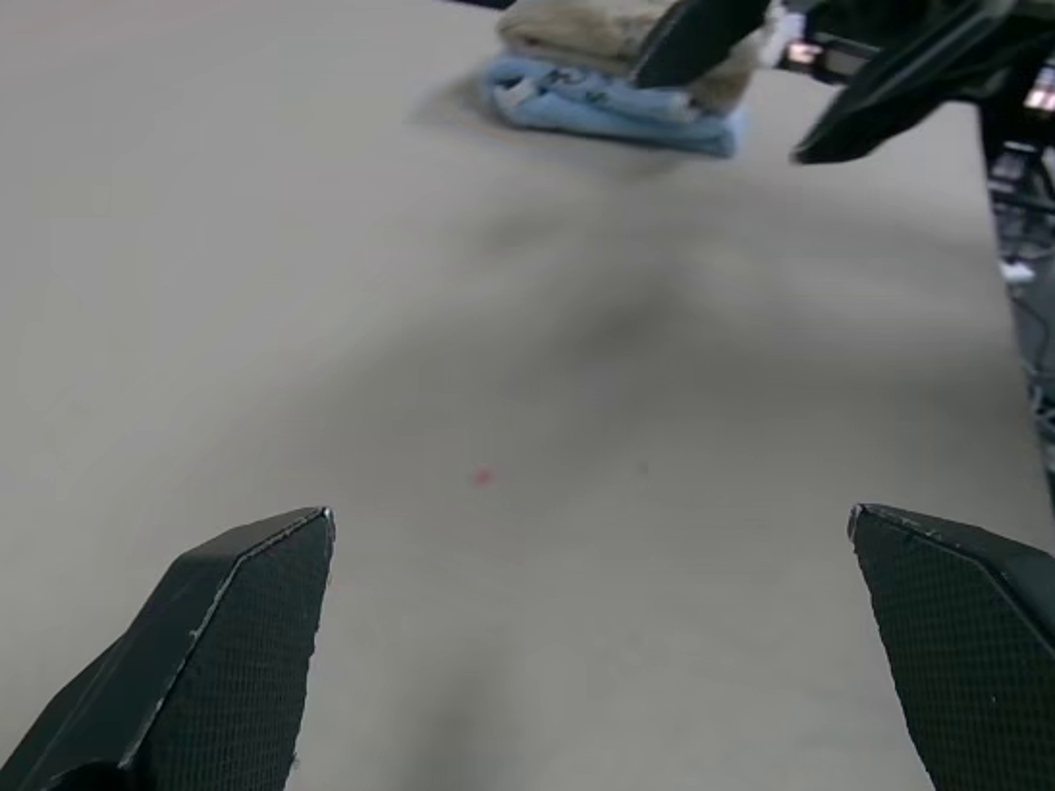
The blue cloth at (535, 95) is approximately 34mm in width.
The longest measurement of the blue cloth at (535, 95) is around 161mm.
